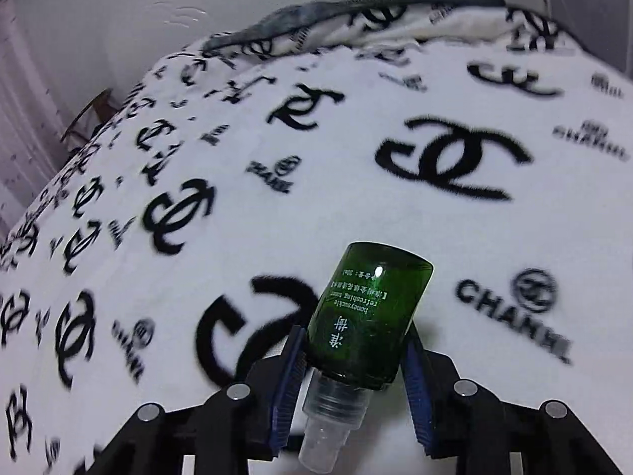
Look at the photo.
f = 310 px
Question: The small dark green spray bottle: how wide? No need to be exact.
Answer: Maybe 3 cm.

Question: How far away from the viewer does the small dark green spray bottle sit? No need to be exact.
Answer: Its depth is about 10 cm.

